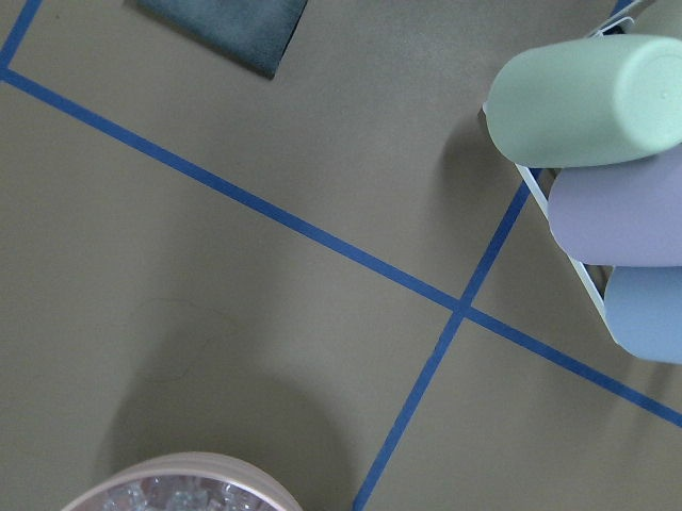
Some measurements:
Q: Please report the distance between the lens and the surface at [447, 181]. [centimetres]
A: about 39.0 centimetres
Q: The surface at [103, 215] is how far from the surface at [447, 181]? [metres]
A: about 0.267 metres
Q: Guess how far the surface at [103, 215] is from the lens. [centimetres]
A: about 37.8 centimetres
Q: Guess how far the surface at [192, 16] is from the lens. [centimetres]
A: about 36.6 centimetres
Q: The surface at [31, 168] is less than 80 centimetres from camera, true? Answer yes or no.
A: yes
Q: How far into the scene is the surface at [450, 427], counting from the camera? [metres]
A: about 0.399 metres
